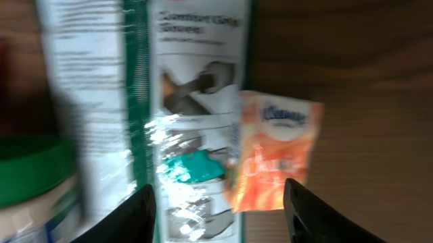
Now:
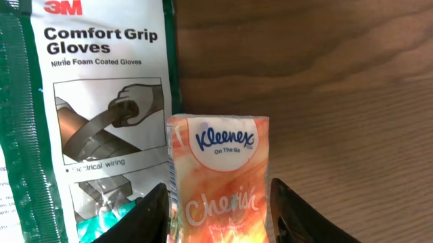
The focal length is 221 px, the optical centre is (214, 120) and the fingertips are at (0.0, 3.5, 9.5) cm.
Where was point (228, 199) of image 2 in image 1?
[276, 163]
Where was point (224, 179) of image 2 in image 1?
[277, 147]
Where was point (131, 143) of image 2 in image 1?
[208, 107]
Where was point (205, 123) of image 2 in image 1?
[269, 101]
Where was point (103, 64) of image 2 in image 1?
[196, 43]
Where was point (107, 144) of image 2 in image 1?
[192, 105]
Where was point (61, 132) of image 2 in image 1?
[162, 91]
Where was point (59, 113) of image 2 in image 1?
[161, 77]
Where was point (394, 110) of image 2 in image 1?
out of view
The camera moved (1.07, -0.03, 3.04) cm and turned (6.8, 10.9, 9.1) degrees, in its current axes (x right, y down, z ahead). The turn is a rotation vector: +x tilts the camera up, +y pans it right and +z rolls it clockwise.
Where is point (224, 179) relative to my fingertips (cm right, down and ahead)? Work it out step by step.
Match in image 1: (277, 147)
Lens distortion: small
Corrected for the turn = (277, 147) rotated by (-6.8, -10.9, -9.1) degrees = (240, 166)
Disparity in x = 240 − 224 = 16 px
Pixels from centre = 240 − 214 = 26 px
Depth = (focal length × move right − pixels from centre × move ahead) / disparity = (221 × 1.07 − 26 × 3.04) / 16 = (236.47 − 79.04) / 16 = 157.43 / 16 = 9.8 cm
Right of the camera = (x − centre x) × depth / focal length = (224 − 214) × 9.8 / 221 = 0.4 cm
Down from the camera = (y − centre y) × depth / focal length = (179 − 120) × 9.8 / 221 = 2.6 cm
Offset = (right, down, depth) − fingertips = (0.4, 2.6, 9.8) − (0.0, 3.5, 9.5) = (0.4, -0.9, 0.3) cm
If I closed now, would that point be between the fingertips? maybe
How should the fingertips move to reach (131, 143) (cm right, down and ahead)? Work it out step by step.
Match in image 1: (208, 107)
Lens distortion: small
Corrected for the turn = (208, 107) rotated by (-6.8, -10.9, -9.1) degrees = (165, 138)
Disparity in x = 165 − 131 = 34 px
Pixels from centre = 165 − 214 = -49 px
Depth = (focal length × move right − pixels from centre × move ahead) / disparity = (221 × 1.07 − (-49) × 3.04) / 34 = (236.47 − (-148.96)) / 34 = 385.43 / 34 = 11.3 cm
Right of the camera = (x − centre x) × depth / focal length = (131 − 214) × 11.3 / 221 = -4.2 cm
Down from the camera = (y − centre y) × depth / focal length = (143 − 120) × 11.3 / 221 = 1.2 cm
Offset = (right, down, depth) − fingertips = (-4.2, 1.2, 11.3) − (0.0, 3.5, 9.5) = (-4.2, -2.3, 1.8) cm
If I closed now, would that point be between the fingertips? no
